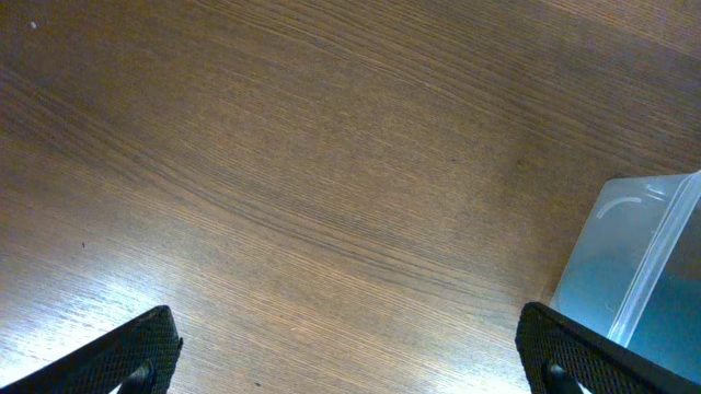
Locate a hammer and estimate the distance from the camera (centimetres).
This image doesn't seem to have a hammer in it.
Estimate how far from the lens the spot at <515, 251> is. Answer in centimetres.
31.1 cm
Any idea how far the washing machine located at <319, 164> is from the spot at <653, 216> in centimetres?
I'd need a view that shows the washing machine, and this one doesn't.
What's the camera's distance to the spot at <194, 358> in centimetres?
32.9 cm
